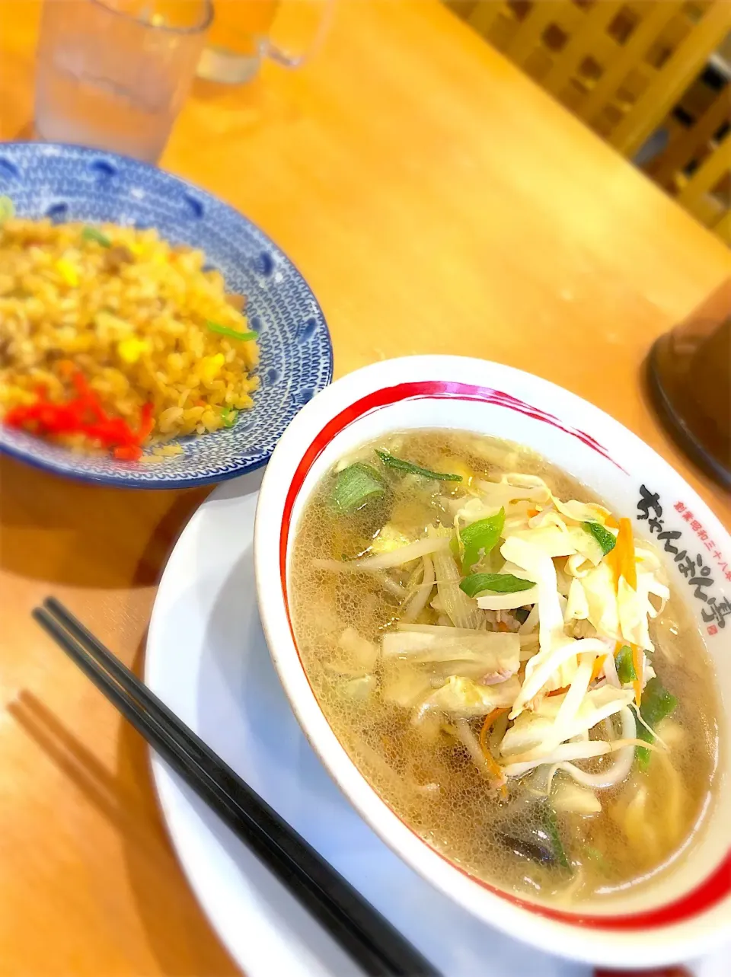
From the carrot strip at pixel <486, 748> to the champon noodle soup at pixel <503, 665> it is 1.2 inches.
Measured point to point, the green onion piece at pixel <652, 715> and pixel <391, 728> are 4.2 inches apart.
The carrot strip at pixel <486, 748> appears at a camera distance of 14.6 inches.
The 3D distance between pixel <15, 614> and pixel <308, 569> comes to 4.1 inches.
